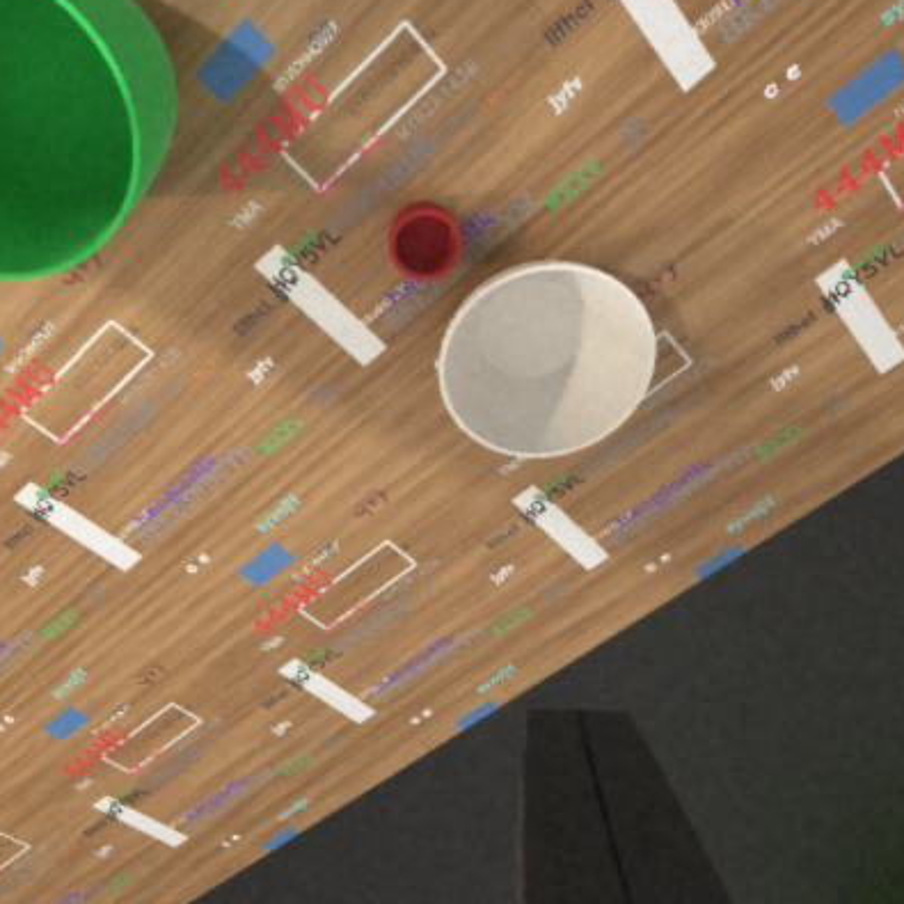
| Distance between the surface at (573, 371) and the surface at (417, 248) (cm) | 10.5 |
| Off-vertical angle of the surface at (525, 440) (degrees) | 16 |
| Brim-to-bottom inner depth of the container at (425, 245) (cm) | 1.6 |
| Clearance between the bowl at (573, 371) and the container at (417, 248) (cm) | 1.5 |
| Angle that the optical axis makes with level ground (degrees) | 55 |
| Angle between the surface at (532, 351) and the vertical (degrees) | 90 |
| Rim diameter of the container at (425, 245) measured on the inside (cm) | 2.9 |
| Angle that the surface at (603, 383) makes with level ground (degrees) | 60 |
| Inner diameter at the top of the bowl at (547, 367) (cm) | 9.7 |
